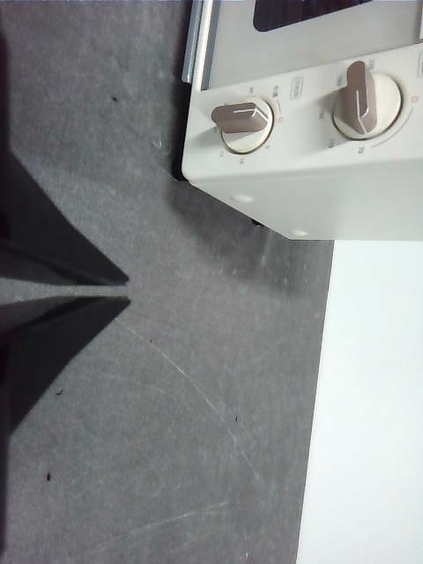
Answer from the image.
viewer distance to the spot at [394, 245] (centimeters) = 64
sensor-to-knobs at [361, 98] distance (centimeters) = 20
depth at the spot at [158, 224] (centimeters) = 31
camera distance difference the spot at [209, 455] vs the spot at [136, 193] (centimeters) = 12
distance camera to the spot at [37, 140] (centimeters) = 22
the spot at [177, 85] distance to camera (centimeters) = 32
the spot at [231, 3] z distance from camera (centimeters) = 28
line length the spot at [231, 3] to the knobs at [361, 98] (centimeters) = 15
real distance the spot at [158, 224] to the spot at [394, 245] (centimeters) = 47
